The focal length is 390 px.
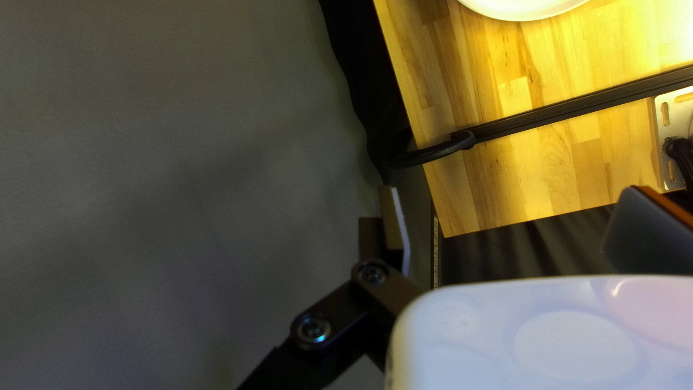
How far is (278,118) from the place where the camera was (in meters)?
0.375

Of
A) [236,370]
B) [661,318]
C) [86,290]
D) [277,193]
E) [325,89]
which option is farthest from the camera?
[325,89]

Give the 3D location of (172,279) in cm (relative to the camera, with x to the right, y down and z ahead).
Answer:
(-11.1, 5.4, 25.0)

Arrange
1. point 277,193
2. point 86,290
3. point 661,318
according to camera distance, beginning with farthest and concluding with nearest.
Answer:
point 277,193 > point 86,290 > point 661,318

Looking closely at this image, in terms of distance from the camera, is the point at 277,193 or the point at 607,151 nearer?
the point at 277,193

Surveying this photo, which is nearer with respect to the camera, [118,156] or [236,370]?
[118,156]

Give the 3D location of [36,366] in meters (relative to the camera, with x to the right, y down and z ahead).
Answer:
(-0.146, 0.080, 0.183)

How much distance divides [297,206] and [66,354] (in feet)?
0.698

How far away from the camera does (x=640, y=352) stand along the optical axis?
6.5 cm

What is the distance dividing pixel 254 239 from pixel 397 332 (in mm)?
257

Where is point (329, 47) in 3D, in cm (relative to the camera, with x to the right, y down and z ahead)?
(-1.9, -18.5, 48.2)

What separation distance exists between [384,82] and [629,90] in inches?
10.82

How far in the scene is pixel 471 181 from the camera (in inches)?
20.16

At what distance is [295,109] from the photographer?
0.400 m

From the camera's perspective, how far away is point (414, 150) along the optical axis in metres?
0.502

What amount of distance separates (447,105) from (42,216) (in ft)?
1.342

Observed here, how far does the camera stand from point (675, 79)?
42.4 cm

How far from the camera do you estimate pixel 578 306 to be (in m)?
0.074

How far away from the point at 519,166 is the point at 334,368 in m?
0.466

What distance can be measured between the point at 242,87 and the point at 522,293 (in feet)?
1.032

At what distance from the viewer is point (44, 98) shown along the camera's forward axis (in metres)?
0.210

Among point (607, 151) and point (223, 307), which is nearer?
point (223, 307)

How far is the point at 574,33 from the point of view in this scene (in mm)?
421
